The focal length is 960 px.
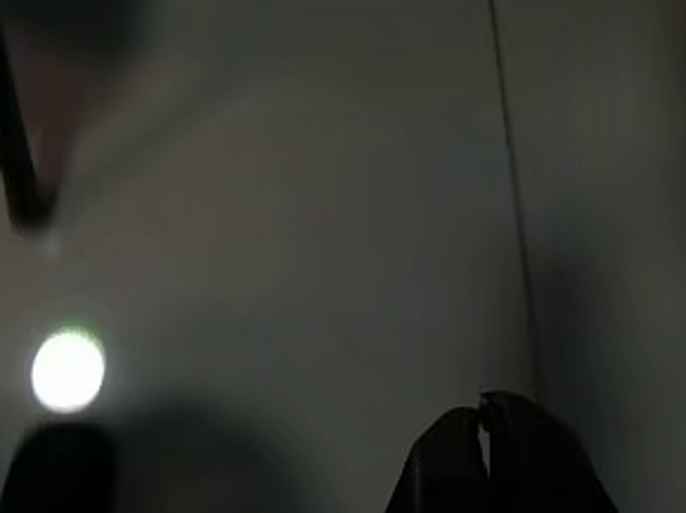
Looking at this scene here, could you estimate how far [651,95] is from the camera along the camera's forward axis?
0.778 meters

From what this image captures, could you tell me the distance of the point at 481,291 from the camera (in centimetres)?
72.2

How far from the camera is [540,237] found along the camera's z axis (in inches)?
28.95

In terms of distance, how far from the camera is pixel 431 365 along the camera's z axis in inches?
27.95

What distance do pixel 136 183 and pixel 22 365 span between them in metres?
0.147

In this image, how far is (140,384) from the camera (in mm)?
679

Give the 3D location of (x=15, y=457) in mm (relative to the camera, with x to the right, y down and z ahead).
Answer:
(-219, 135, 657)

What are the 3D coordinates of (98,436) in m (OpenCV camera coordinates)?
(-0.166, 0.122, 0.662)

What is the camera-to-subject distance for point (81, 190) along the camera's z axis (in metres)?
0.681

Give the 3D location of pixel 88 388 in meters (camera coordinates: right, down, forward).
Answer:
(-0.174, 0.091, 0.670)

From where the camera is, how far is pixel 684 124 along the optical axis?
0.782 metres

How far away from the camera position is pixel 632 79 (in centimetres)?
77.6

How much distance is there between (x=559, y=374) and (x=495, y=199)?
0.467 ft

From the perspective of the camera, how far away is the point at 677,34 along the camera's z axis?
0.795 meters
